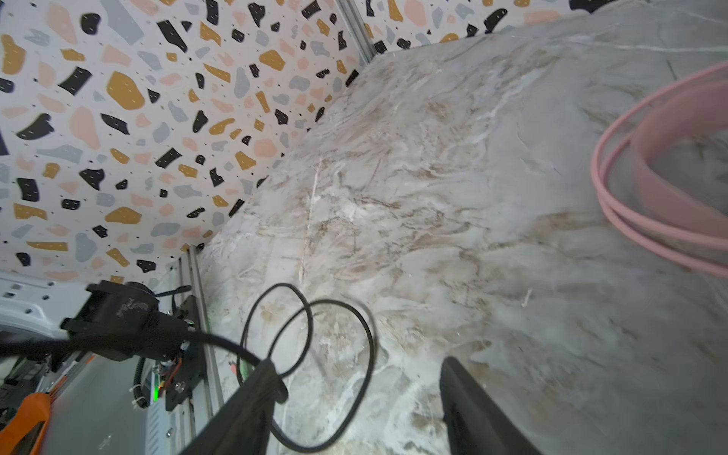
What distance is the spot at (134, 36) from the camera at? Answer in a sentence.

The spot at (134, 36) appears at a camera distance of 20.4 in.

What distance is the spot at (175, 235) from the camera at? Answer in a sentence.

The spot at (175, 235) appears at a camera distance of 26.2 in.

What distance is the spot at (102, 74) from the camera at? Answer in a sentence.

The spot at (102, 74) appears at a camera distance of 20.1 in.

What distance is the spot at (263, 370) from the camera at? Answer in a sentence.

The spot at (263, 370) appears at a camera distance of 3.3 in.

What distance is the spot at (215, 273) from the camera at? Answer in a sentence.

The spot at (215, 273) appears at a camera distance of 21.0 in.

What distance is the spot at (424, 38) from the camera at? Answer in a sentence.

The spot at (424, 38) appears at a camera distance of 24.6 in.

